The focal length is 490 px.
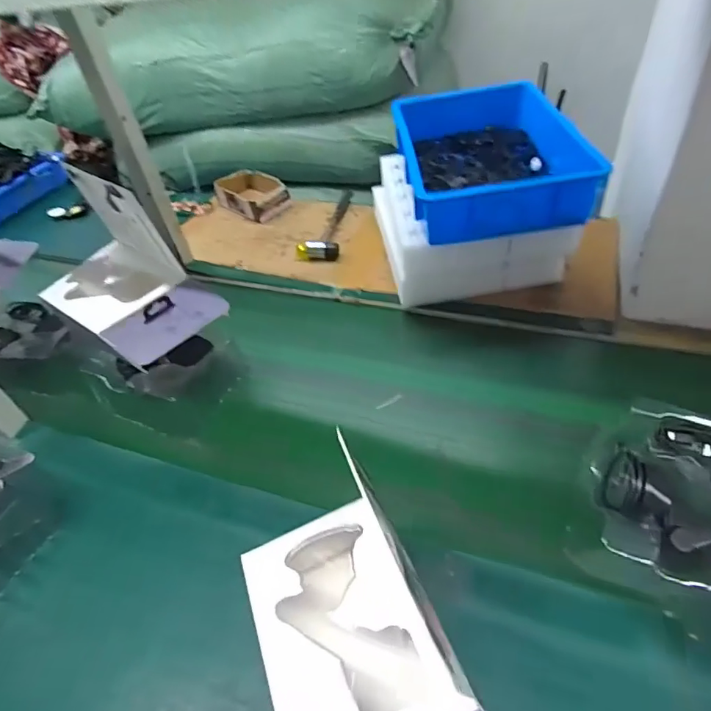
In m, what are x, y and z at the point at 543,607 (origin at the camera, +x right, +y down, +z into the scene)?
(0.191, 0.255, 0.495)

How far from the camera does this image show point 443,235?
757mm

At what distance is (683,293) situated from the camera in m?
0.986

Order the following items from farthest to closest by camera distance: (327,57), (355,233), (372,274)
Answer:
(327,57) → (355,233) → (372,274)

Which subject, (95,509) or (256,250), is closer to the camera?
(95,509)

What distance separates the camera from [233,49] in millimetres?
1848

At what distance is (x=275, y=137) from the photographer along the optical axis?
76.08 inches

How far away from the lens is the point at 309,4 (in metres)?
1.725

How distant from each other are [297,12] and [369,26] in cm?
42.8

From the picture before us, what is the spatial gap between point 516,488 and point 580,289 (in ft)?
1.623

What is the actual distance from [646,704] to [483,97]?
1040 mm

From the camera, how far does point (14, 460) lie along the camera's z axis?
58.2cm

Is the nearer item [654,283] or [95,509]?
[95,509]

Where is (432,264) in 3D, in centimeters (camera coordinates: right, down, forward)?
(12.6, -14.8, 79.3)

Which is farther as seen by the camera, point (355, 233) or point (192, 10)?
point (192, 10)

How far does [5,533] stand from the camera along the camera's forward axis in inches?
22.71

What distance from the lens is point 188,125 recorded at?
2.088 metres

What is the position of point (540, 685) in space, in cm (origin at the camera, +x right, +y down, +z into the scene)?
(17.6, 31.5, 46.6)

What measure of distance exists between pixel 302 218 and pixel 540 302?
1.925 feet

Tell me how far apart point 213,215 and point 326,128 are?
830 mm

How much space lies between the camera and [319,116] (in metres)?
1.771

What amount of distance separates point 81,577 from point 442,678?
1.526 ft

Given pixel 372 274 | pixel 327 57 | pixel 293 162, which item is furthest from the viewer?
pixel 293 162
